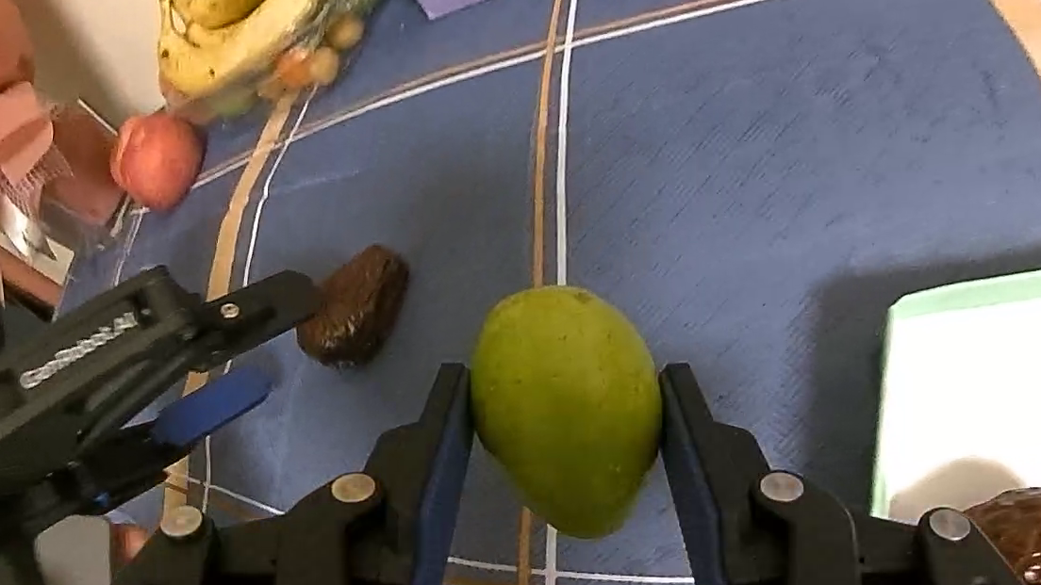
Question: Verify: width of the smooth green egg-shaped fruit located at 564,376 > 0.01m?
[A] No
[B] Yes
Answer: [B]

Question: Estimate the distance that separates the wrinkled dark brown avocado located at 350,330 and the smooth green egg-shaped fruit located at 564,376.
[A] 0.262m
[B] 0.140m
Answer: [B]

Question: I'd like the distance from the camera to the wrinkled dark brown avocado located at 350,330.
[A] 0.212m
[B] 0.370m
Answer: [A]

